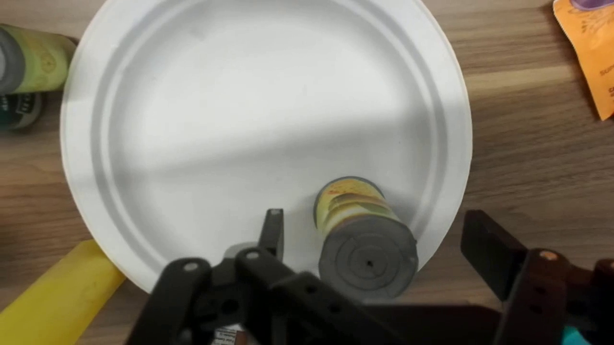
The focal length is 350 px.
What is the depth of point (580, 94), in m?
0.202
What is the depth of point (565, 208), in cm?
22.3
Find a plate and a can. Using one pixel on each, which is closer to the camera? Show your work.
Plate: at (242, 99), depth ≈ 19.5 cm
Can: at (367, 266), depth ≈ 15.6 cm
Compare the depths: 15.6 < 19.5
Closer: can
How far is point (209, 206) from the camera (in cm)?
21.3
